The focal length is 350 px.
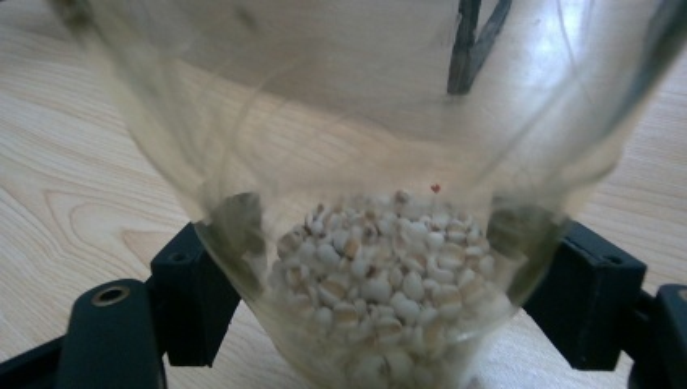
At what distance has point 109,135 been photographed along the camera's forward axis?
238 millimetres

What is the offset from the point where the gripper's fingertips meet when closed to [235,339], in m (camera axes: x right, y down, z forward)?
(-0.051, 0.050, 0.025)

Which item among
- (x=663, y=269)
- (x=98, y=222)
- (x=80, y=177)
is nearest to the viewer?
(x=663, y=269)

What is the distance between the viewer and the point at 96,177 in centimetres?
21.0

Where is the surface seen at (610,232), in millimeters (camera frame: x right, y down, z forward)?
(117, 17, 153)

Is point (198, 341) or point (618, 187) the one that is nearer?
point (198, 341)

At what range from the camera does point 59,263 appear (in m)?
0.170

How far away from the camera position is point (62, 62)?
32.7 cm

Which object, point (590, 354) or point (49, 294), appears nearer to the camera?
point (590, 354)

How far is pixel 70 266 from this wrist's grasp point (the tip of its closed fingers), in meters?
0.153

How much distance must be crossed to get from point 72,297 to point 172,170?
8.7 cm

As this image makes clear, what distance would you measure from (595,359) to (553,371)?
60mm

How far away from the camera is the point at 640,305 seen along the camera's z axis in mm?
66

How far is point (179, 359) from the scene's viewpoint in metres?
0.072

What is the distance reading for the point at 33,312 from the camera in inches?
6.04

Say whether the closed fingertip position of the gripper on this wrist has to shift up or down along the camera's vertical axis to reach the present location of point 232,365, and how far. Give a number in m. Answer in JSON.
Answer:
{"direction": "down", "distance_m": 0.057}

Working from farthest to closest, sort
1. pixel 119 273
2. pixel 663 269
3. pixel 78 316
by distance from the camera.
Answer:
pixel 119 273
pixel 663 269
pixel 78 316

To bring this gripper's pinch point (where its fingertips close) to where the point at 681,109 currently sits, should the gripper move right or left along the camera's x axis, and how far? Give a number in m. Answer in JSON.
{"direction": "right", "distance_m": 0.185}

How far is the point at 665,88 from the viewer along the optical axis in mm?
215

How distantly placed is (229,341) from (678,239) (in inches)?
7.49

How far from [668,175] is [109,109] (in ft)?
1.148

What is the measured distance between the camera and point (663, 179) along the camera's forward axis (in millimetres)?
169

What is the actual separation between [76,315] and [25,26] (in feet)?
1.685

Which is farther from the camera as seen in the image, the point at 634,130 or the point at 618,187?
the point at 634,130

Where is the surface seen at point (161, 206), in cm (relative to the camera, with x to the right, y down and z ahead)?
(-9.7, 0.7, 18.9)

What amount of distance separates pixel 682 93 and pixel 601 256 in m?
0.221

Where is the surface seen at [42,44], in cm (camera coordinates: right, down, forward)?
(-30.9, -15.4, 36.1)
